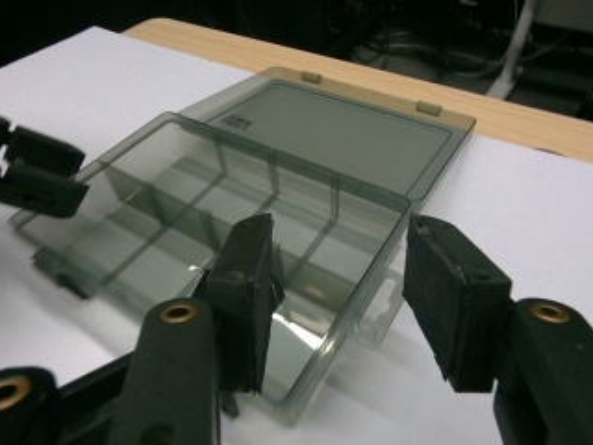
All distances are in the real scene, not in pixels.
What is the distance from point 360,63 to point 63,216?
5.445 feet

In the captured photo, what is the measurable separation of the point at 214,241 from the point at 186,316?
0.600ft

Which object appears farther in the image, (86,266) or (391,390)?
(86,266)

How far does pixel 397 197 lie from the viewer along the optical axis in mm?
227

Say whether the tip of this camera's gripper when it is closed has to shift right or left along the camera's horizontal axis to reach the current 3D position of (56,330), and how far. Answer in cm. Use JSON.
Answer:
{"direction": "left", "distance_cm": 14.8}

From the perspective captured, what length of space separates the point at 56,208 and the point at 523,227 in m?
0.280

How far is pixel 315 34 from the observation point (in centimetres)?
150.5

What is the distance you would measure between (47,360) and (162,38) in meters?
0.454

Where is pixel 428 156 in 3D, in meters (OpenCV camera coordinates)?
(0.100, -0.050, 0.301)

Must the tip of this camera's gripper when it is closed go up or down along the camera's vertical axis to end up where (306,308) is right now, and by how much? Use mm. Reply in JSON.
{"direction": "down", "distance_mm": 42}

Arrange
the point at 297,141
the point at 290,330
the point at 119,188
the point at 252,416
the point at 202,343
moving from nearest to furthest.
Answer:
the point at 202,343, the point at 252,416, the point at 290,330, the point at 119,188, the point at 297,141

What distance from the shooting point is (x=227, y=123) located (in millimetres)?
345

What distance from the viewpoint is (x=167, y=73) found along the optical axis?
0.429 meters

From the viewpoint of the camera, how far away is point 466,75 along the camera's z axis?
1581mm

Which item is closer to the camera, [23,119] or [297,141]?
[297,141]

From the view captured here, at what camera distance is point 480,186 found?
0.284 metres

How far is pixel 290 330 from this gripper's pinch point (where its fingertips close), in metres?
0.120

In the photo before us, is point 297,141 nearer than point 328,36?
Yes

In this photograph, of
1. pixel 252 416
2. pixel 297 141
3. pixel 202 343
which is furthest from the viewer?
pixel 297 141

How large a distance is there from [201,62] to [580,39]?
70.85 inches

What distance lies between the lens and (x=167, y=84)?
1.355ft

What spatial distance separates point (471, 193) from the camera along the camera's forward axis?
10.98 inches

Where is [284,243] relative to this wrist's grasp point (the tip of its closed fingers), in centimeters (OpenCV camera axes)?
(-1.9, 0.7, 14.8)

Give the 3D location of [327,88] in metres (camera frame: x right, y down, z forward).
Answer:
(0.029, -0.126, 0.378)

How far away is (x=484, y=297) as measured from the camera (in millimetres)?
70

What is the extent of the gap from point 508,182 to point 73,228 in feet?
0.993

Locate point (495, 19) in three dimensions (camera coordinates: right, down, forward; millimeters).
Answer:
(869, -884, 1718)
